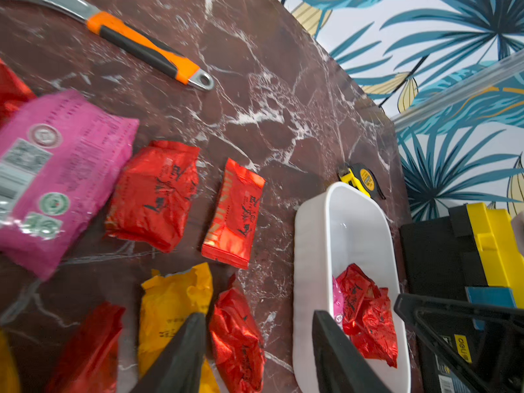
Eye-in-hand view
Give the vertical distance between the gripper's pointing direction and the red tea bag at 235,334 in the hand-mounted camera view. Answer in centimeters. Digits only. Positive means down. +8.0
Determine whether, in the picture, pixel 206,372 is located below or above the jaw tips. Below
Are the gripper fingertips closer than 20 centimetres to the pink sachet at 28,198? Yep
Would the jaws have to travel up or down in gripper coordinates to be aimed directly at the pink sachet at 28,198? up
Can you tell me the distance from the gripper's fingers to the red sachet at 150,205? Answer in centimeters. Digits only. 11.5
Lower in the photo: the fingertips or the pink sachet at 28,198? The fingertips
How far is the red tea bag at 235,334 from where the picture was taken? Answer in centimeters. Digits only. 17.2
